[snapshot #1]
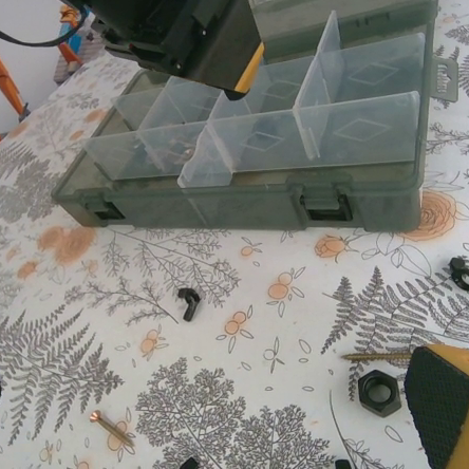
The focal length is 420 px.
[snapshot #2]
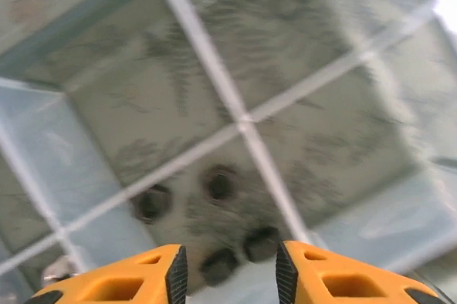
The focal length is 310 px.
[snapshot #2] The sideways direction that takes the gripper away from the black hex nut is right.
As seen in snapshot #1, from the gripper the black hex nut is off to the right.
